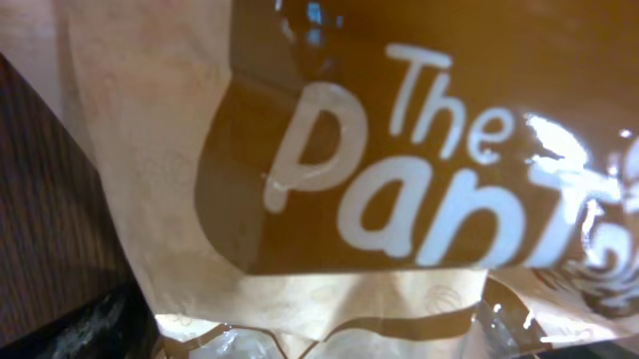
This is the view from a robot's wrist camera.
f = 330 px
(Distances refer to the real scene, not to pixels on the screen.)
**Question:** I want to know how far the spot at <97, 323> is from the spot at <45, 332>.
**Answer:** Roughly 0.009 m.

**Question:** I'd like the distance from the camera to the spot at <24, 168>.
**Answer:** Roughly 0.086 m.

**Question:** Please tell me the depth of the spot at <59, 144> as seen from the camera.
**Answer:** Roughly 0.083 m.

**Question:** Of the spot at <45, 332> and the spot at <89, 208>, which lies nearer to the camera?
**Answer:** The spot at <45, 332>.

**Question:** Using depth, how far is the spot at <115, 274> from the spot at <89, 208>?
**Answer:** Roughly 0.023 m.

**Question:** Which one is more in the foreground, the spot at <97, 323> or the spot at <115, 274>?
**Answer:** The spot at <97, 323>.

**Question:** Give me the depth of the spot at <45, 164>.
**Answer:** Roughly 0.086 m.

